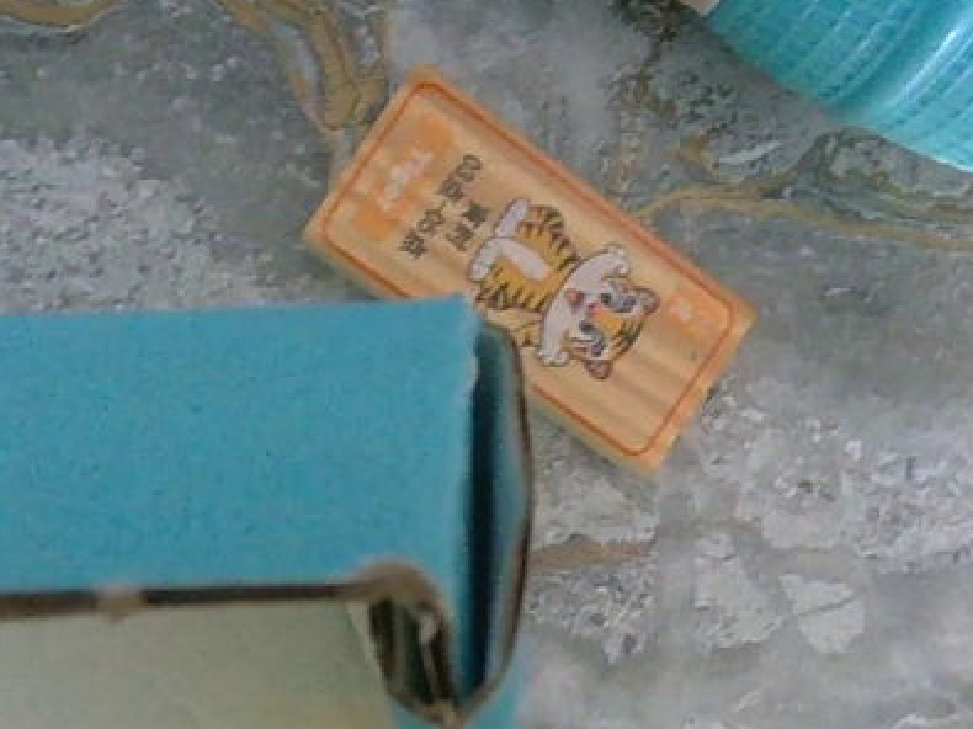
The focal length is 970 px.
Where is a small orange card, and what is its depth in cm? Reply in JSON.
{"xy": [447, 208], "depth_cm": 13.2}
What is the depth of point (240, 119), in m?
0.141
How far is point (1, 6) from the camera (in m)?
0.135
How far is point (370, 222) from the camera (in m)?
0.131
